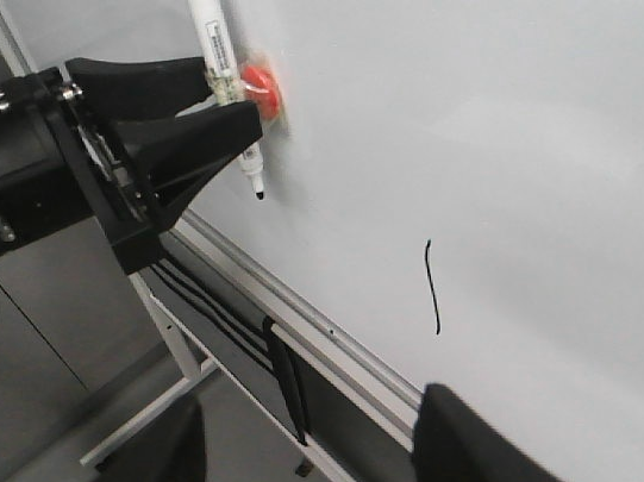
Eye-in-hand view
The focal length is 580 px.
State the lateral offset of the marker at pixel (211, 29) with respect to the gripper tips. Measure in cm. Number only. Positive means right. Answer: -4.5
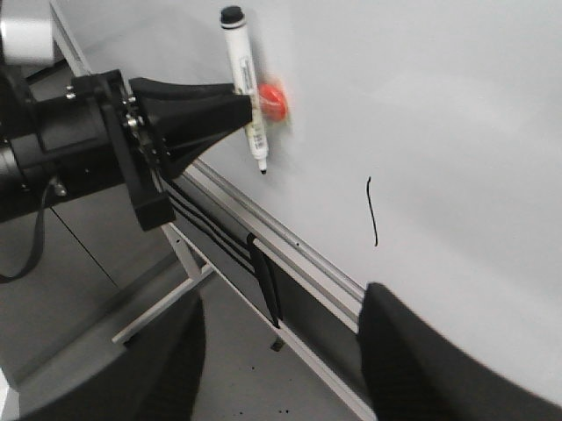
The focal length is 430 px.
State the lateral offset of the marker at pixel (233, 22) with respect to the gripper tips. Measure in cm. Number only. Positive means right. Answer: -2.8
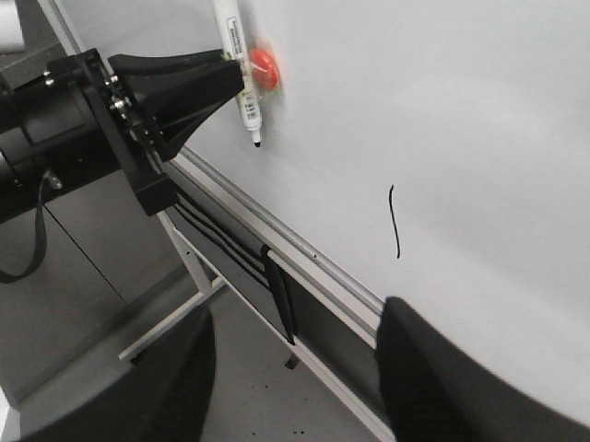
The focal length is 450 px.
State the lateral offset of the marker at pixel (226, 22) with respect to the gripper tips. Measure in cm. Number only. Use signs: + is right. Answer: -4.1
